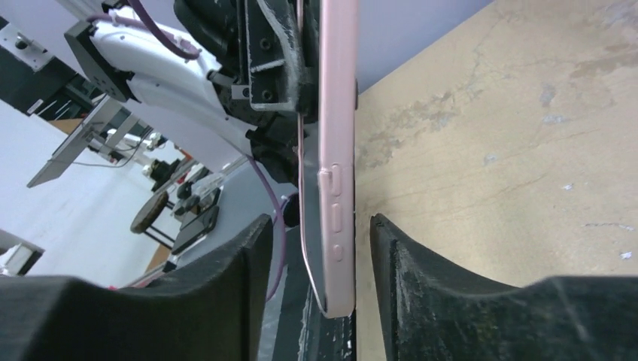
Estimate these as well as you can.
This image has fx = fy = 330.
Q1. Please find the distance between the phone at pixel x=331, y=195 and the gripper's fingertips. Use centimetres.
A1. 3.4 cm

